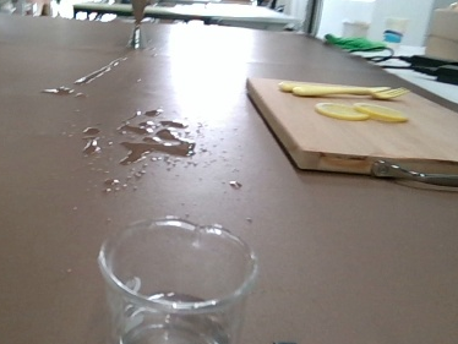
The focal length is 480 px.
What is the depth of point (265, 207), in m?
0.322
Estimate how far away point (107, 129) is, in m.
0.468
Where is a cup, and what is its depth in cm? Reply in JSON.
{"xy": [180, 277], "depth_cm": 23.9}
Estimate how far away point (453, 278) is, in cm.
25.4
